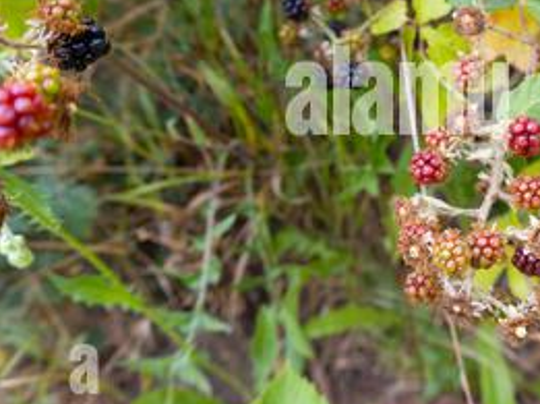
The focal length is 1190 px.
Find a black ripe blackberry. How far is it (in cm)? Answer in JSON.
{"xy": [79, 46], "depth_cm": 25.8}
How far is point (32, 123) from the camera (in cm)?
22.1
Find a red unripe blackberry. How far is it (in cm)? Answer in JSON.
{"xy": [13, 114], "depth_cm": 22.0}
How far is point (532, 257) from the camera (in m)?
0.26
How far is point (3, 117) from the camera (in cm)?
21.9
